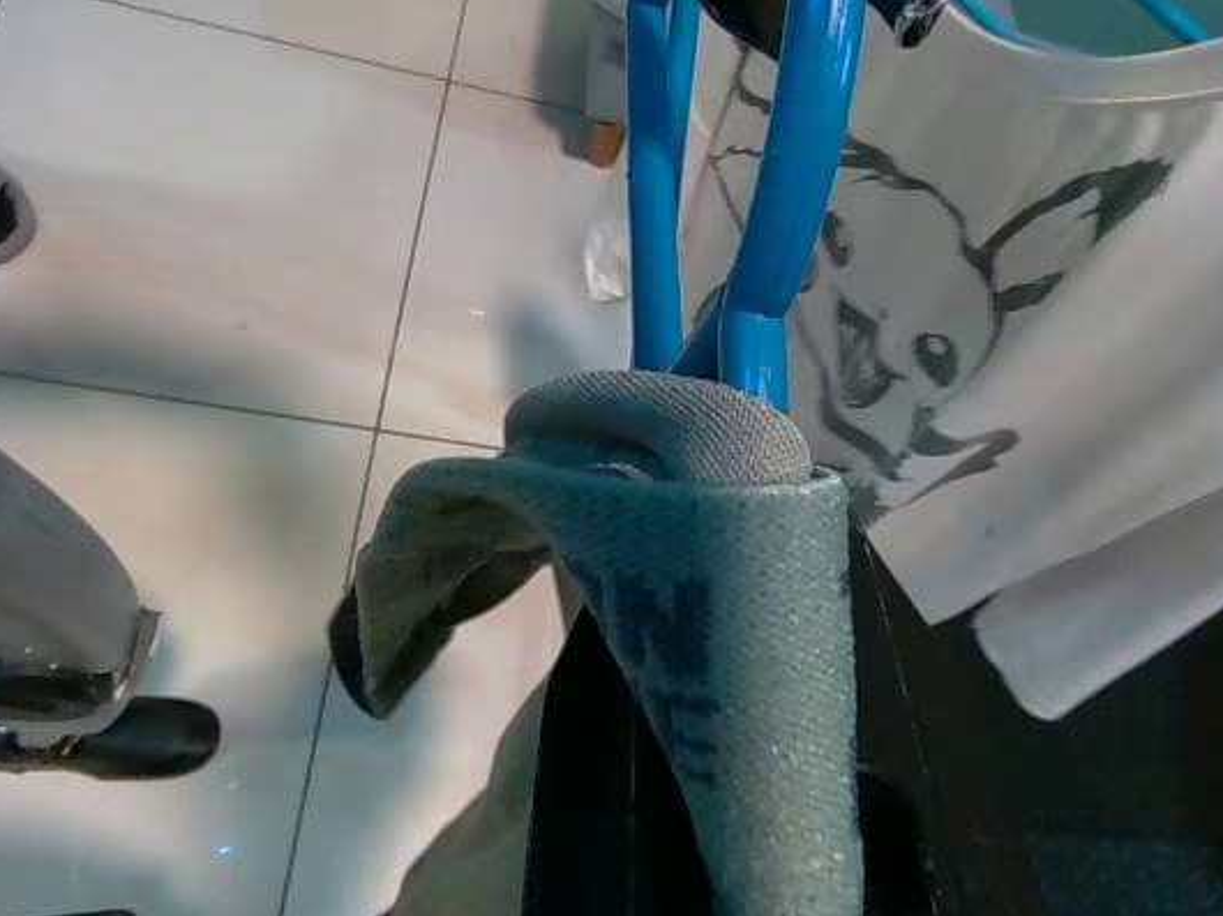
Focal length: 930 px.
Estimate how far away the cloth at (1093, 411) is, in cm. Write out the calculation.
Physical span ≈ 27.8 cm
Edge pixels: (1087, 58), (1099, 688)
Span in pixels = √((1099 − 1087)² + (688 − 58)²) = 630 px
Distance = focal length × physical span ÷ span in pixels = 930 × 27.8 ÷ 630 = 41.0 cm
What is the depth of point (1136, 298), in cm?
36.3
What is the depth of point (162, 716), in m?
0.779
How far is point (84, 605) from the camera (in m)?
0.508
